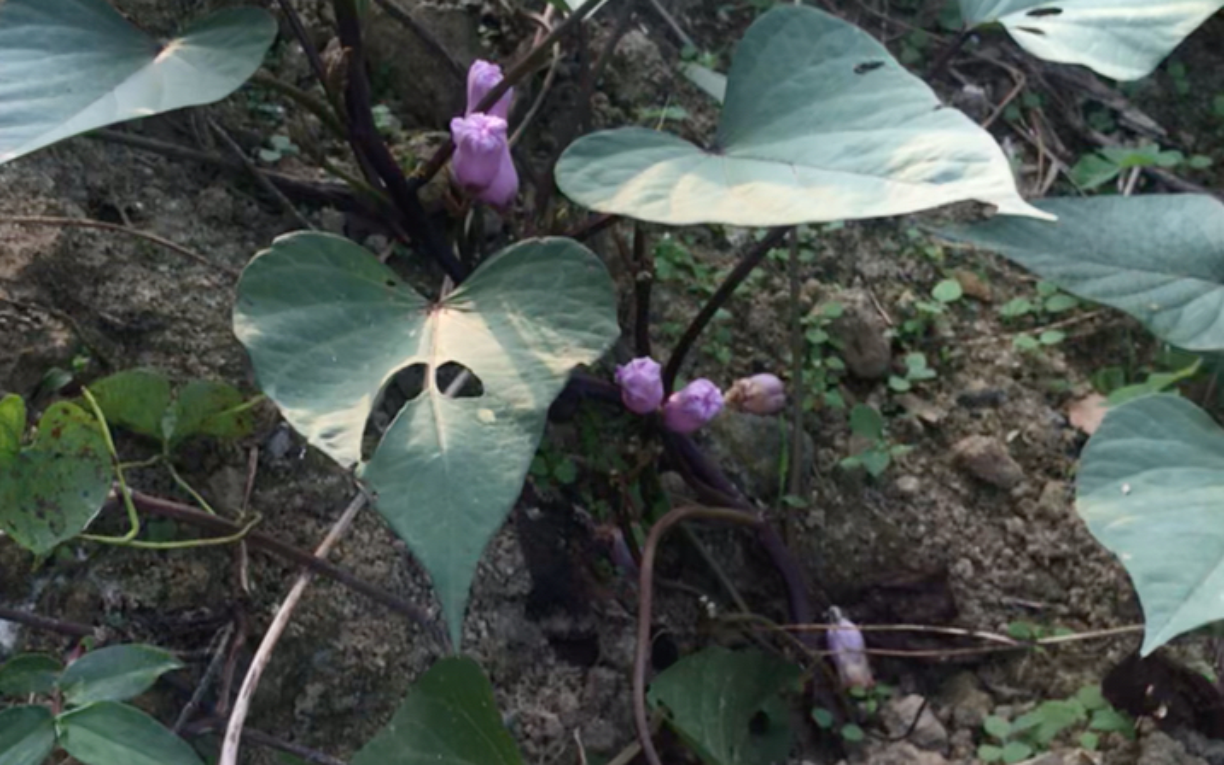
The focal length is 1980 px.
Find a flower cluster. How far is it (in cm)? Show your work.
Pixel: (693, 397)
Endpoints: (620, 391), (784, 402)
Span in the image = √((784 - 620)² + (402 - 391)²) = 164 px
True span ≈ 5.0 cm
Depth = focal length × true span / span in the image = 1980 × 5.0 / 164 = 60.4 cm
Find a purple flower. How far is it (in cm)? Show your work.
Pixel: (483, 157)
Endpoints: (468, 115), (501, 205)
Span in the image = √((501 - 468)² + (205 - 115)²) = 96 px
True span ≈ 2.7 cm
Depth = focal length × true span / span in the image = 1980 × 2.7 / 96 = 55.7 cm
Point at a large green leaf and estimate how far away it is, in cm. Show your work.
Pixel: (391, 330)
Endpoints: (238, 299), (542, 426)
Span in the image = √((542 - 238)² + (426 - 299)²) = 329 px
True span ≈ 8.2 cm
Depth = focal length × true span / span in the image = 1980 × 8.2 / 329 = 49.3 cm
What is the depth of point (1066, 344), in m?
0.723
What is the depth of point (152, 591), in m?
0.570
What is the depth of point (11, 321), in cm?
58.4
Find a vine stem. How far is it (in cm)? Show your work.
Pixel: (719, 303)
Endpoints: (663, 386), (781, 227)
Span in the image = √((781 - 663)² + (386 - 227)²) = 198 px
True span ≈ 6.0 cm
Depth = focal length × true span / span in the image = 1980 × 6.0 / 198 = 60.0 cm
